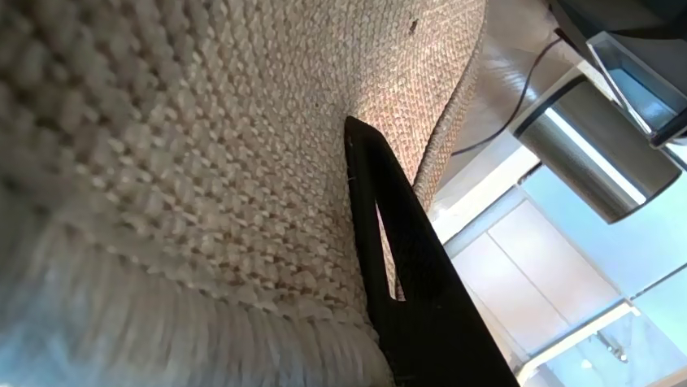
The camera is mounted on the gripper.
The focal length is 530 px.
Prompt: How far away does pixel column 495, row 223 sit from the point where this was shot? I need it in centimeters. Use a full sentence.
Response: In camera coordinates, pixel column 495, row 223 has a depth of 251cm.

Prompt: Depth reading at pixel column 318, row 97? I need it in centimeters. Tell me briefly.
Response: Pixel column 318, row 97 appears at a camera distance of 11cm.

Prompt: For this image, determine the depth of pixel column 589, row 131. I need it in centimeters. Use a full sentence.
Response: From where the picture was taken, pixel column 589, row 131 is about 120cm away.

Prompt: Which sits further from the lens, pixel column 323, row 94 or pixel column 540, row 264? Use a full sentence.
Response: Out of pixel column 540, row 264 and pixel column 323, row 94, the one further from the camera is pixel column 540, row 264.

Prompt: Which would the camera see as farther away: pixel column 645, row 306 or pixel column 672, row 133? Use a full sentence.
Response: Of pixel column 645, row 306 and pixel column 672, row 133, the camera is farther from pixel column 645, row 306.

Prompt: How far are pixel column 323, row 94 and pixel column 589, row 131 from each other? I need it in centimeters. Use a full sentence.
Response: Measured in 3D, the distance from pixel column 323, row 94 to pixel column 589, row 131 is 122cm.

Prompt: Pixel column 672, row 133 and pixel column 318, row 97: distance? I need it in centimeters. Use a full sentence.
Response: In the real scene, pixel column 672, row 133 and pixel column 318, row 97 are separated by 51cm, point to point.

